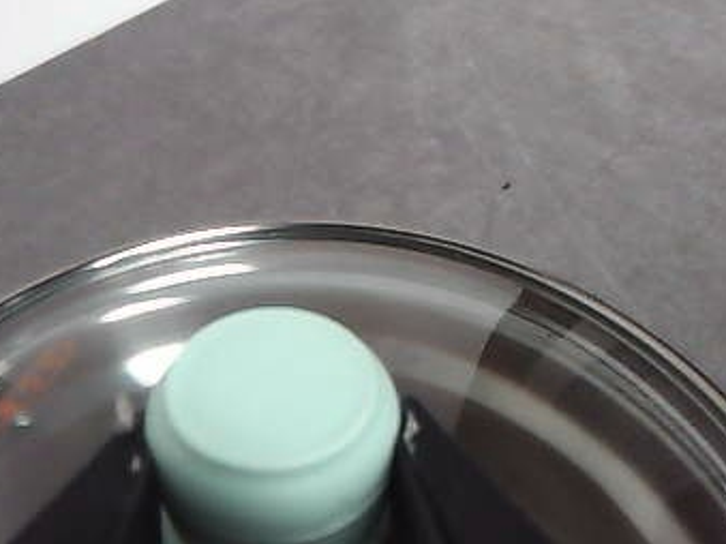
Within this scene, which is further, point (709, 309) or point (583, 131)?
point (583, 131)

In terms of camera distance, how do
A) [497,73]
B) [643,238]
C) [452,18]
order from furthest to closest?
[452,18], [497,73], [643,238]

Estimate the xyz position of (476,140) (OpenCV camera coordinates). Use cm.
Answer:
(5.7, -6.7, 49.3)

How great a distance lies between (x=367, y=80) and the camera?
0.539 meters

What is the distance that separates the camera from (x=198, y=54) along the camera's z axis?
56.9 cm

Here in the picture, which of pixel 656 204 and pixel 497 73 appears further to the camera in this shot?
pixel 497 73

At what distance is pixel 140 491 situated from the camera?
0.097m

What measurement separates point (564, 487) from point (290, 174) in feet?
1.026

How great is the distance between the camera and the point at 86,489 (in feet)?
0.319

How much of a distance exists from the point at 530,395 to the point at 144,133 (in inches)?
14.20

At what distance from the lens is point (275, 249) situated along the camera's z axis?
199mm

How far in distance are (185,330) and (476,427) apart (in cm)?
6.0

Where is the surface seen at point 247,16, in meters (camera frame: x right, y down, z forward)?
(-0.073, -0.162, 0.602)

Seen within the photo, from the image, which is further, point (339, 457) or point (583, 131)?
point (583, 131)

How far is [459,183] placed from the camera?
467mm

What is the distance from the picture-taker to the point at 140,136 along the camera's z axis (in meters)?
0.504

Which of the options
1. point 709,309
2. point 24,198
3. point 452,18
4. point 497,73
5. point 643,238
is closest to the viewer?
point 709,309

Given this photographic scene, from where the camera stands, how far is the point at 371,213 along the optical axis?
1.483 feet

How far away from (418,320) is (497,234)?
24.7 cm

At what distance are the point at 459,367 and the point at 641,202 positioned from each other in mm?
283

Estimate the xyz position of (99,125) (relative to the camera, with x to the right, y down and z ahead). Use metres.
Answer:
(-0.142, -0.079, 0.512)

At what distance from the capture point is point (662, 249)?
1.411 feet

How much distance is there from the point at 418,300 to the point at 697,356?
0.722 feet
